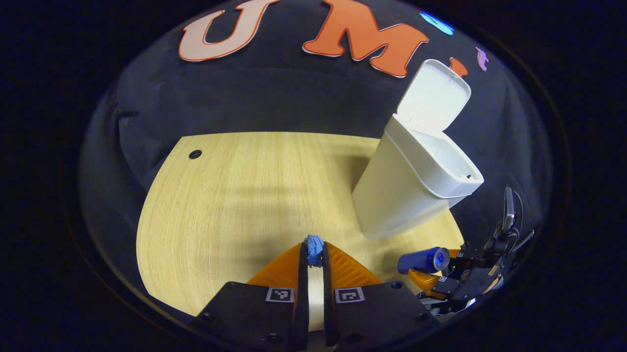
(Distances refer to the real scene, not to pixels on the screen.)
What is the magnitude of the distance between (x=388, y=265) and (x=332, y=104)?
593mm

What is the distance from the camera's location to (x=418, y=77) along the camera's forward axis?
0.180m

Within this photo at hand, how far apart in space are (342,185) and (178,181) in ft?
1.716

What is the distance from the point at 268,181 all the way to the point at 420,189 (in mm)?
372

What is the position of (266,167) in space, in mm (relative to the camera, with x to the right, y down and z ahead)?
(-142, -40, 463)

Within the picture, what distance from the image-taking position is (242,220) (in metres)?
0.337

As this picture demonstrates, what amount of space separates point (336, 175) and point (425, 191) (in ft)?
1.055

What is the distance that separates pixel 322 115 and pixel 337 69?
0.208 metres

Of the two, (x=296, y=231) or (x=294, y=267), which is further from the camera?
(x=296, y=231)

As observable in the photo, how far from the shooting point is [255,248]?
0.298m

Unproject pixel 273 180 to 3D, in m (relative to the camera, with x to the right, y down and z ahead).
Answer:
(-0.114, 0.004, 0.436)

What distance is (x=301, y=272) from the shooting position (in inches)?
3.43

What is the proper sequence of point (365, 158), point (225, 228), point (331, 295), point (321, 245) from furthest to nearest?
point (365, 158) → point (225, 228) → point (321, 245) → point (331, 295)

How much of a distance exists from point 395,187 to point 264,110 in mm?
480

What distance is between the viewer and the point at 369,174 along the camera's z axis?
354 mm

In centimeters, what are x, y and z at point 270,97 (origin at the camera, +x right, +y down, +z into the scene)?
(-13.8, -30.3, 42.9)

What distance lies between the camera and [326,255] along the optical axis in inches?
4.42

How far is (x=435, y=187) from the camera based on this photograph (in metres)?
0.173

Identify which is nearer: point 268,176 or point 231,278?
point 231,278

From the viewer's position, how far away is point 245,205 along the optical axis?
0.367 m

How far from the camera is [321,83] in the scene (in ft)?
1.333

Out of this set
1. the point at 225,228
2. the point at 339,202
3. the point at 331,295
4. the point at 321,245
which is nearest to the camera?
the point at 331,295

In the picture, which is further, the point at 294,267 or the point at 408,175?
the point at 408,175
